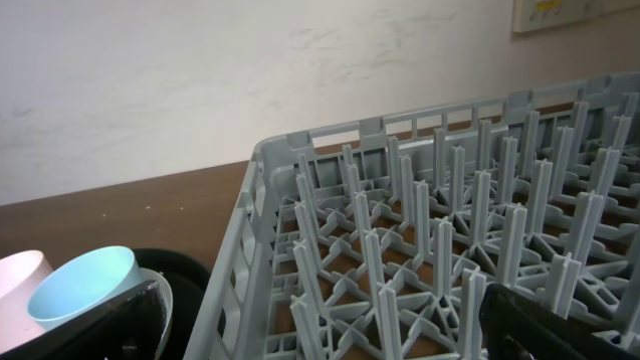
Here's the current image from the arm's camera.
Q1. Tell me if pixel [420, 204] is nearer to the camera than 40 cm. Reply YES or NO.
A1. YES

Q2. Can you tell how far pixel [309, 63] is from the camera? I need it in cm.
A2. Measured from the camera, pixel [309, 63] is 56.3 cm away.

Q3. How far into the scene is the blue cup at [84, 286], counting from the camera? I need it in cm.
A3. Along the camera's viewing axis, the blue cup at [84, 286] is 28.0 cm out.

Q4. Find the distance between pixel [369, 297] and the camera. I need it in cm.
A4. Pixel [369, 297] has a depth from the camera of 28.4 cm.

Q5. Need depth of pixel [208, 322] from the camera. I need it in cm.
A5. The estimated depth of pixel [208, 322] from the camera is 18.7 cm.

Q6. Estimate the distance from the camera to pixel [269, 106]. I need it in cm.
A6. From the look of it, pixel [269, 106] is 59.4 cm from the camera.

